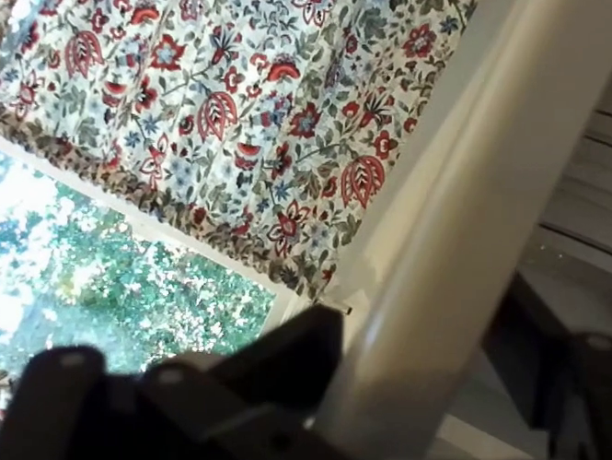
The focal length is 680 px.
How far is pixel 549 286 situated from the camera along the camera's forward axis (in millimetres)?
672

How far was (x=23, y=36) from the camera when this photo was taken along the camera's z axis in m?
0.879

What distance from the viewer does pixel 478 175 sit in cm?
11.1

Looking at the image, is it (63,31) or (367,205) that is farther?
(63,31)

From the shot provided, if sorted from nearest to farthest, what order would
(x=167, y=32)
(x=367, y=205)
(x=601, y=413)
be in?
(x=601, y=413)
(x=367, y=205)
(x=167, y=32)

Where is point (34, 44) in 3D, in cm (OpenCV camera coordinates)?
(-35.6, -24.2, 87.3)

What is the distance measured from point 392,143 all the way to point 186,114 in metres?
0.249

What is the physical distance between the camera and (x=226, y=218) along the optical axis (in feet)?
2.617

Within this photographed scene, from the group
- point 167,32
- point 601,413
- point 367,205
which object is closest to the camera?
point 601,413

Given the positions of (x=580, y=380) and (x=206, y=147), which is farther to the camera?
(x=206, y=147)

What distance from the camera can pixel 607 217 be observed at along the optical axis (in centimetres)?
55.9

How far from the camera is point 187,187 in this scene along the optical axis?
80.8cm

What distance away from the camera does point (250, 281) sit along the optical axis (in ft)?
2.666

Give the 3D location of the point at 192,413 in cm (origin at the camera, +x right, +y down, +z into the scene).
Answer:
(-1.8, 2.9, 10.5)

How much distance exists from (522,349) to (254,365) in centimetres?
5.9

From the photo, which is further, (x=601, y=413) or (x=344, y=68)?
(x=344, y=68)

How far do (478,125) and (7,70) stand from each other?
2.955ft

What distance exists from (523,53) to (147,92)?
76.1 centimetres

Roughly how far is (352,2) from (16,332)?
1.917 feet

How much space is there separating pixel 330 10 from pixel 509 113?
0.691 meters

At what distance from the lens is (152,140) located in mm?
819

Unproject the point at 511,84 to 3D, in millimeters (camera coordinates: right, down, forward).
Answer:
(33, -24, 110)

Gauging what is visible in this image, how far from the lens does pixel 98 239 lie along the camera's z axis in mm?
855
